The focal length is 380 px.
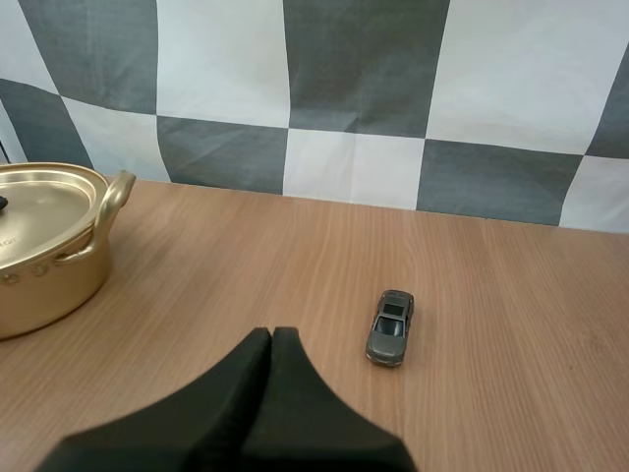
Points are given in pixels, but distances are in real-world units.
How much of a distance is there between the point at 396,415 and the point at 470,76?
32.2 centimetres

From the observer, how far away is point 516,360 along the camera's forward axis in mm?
268

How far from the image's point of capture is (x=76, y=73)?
453 millimetres

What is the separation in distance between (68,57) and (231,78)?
0.203 m

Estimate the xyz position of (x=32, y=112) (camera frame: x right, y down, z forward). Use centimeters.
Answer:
(-40.8, -18.3, 54.2)

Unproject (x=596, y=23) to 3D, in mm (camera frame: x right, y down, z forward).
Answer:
(242, -188, 328)

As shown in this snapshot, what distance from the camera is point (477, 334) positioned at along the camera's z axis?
28.7cm

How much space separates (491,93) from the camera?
377 millimetres

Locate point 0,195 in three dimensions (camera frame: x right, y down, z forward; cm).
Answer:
(-25.7, -3.6, 30.7)

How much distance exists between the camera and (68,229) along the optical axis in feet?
0.856

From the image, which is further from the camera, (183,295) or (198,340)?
(183,295)

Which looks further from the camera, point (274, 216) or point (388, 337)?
point (274, 216)

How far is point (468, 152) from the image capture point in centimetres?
41.1

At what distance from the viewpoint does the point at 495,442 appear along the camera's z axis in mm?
219

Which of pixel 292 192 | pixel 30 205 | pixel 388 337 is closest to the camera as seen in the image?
pixel 388 337

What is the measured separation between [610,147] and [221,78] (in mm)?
410

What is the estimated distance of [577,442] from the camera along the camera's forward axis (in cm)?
22.1

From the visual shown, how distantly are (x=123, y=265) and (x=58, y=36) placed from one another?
1.000 ft

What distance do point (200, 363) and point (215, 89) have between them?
12.29 inches

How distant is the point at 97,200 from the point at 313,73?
0.813ft

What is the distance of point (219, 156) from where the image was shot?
45.6cm

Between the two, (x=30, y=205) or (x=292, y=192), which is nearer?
(x=30, y=205)

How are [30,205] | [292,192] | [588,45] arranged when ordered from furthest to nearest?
[292,192] > [588,45] > [30,205]
